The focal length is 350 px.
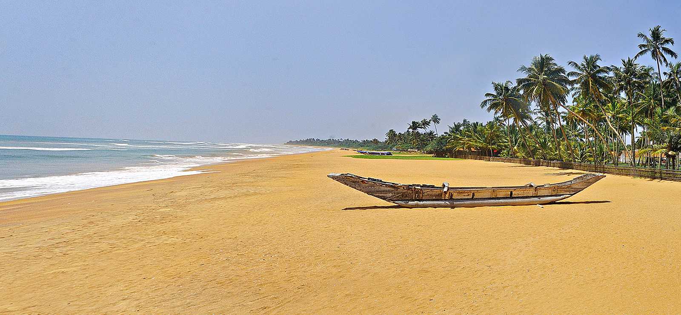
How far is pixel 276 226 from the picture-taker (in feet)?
23.8

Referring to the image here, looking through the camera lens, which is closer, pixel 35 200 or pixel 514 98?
pixel 35 200

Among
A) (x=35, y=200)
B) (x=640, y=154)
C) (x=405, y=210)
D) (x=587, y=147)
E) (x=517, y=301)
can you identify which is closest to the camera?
(x=517, y=301)

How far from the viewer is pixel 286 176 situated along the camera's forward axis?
18703 mm

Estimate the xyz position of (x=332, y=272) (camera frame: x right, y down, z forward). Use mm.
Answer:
(-107, 1566, 4750)

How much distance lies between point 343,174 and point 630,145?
4469cm

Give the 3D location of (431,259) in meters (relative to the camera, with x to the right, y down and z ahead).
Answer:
(1.37, 1.53, 5.21)

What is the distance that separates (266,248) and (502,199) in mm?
6328

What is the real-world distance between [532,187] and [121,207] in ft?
36.5

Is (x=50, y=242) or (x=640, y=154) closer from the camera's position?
(x=50, y=242)

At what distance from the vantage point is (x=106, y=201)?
10.5m

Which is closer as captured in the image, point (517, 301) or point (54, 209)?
point (517, 301)

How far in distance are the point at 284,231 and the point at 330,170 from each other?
54.6ft

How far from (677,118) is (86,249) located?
22.3 m

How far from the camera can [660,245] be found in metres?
5.87

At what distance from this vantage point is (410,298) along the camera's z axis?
156 inches

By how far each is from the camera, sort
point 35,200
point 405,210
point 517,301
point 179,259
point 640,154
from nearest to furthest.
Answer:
point 517,301, point 179,259, point 405,210, point 35,200, point 640,154

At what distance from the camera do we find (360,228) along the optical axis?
7059 millimetres

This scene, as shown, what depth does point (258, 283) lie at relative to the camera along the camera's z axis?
4.38 metres

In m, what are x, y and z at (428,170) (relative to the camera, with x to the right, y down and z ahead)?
(6.41, 0.91, 25.27)

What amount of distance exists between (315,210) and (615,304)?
20.6 feet

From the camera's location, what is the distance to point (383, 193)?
28.0 feet

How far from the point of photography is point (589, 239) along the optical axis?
6234 millimetres
